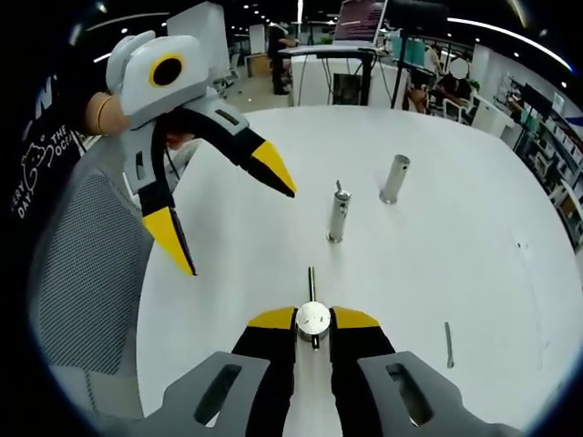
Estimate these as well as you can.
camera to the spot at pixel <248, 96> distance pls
2.829 metres

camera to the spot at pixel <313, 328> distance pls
0.097 metres

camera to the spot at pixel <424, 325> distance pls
0.141 metres

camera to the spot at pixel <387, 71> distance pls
1.269 metres

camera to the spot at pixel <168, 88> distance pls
0.088 metres

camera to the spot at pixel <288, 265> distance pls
0.188 metres

